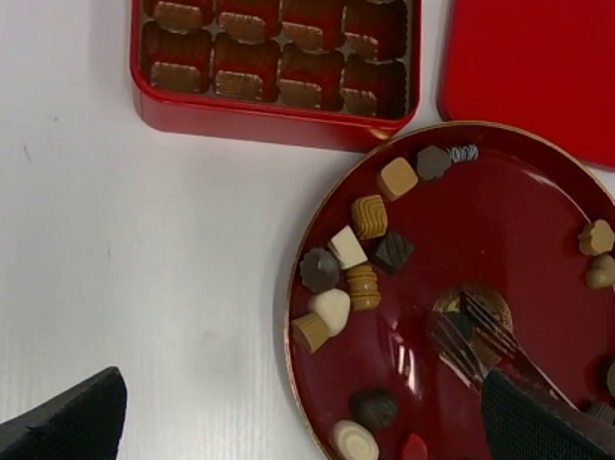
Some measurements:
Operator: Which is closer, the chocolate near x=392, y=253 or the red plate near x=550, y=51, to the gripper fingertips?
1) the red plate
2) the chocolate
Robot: 2
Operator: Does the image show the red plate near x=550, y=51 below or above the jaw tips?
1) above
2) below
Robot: 1
